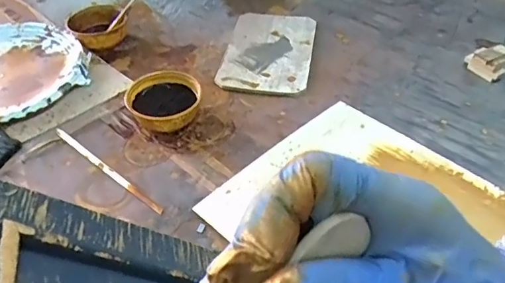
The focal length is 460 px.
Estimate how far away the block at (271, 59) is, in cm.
87.8
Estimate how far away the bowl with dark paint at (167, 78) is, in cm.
73.4
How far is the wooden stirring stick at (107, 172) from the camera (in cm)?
66.7
